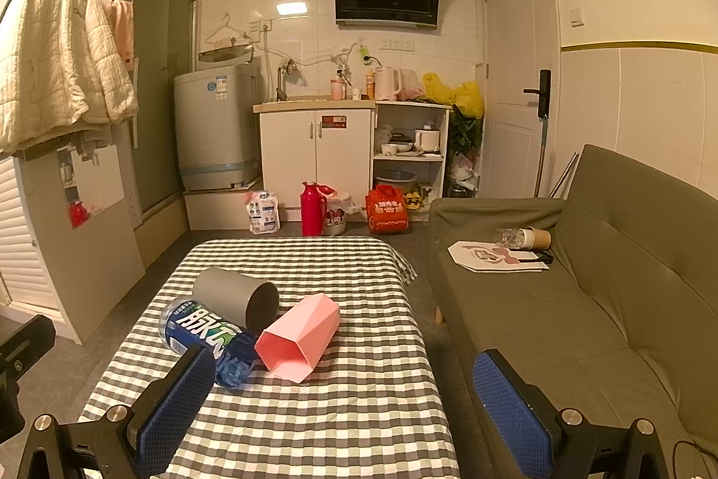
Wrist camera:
If the blue-labelled bottle is the reference, is the washing machine at [216, 119] farther from the camera or closer?
Answer:
farther
Fingers open to 8.2 cm. Is the pink hexagonal cup too wide for them? Answer yes or no.
Answer:
no
The pink hexagonal cup doesn't move. Which way, right or left, does the blue-labelled bottle need to travel in the image to reach it?
Answer:
right
quick depth q: does the pink hexagonal cup need to go farther from the cam or closer to the cam to get to the washing machine at [216, 119]?
Answer:
farther
In the frame, which way do you look from the blue-labelled bottle to find the washing machine at [216, 119]: down or up?
Answer:
up
Toward the washing machine at [216, 119] in the image: is the pink hexagonal cup moved up or down?
Answer:
up
